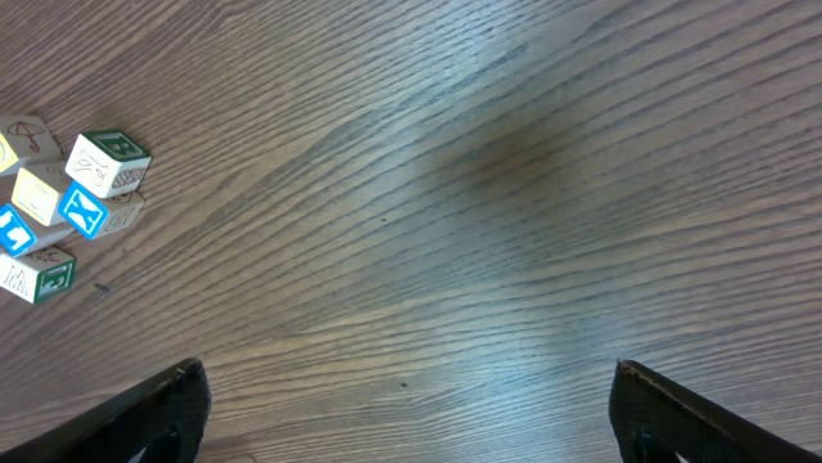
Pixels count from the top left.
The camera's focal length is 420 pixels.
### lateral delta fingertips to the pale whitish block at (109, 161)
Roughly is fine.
183mm left

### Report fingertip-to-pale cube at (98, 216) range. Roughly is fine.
266mm

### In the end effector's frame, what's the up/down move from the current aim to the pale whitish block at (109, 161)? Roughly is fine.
4mm up

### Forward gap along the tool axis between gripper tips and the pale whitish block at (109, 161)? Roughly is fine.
174mm

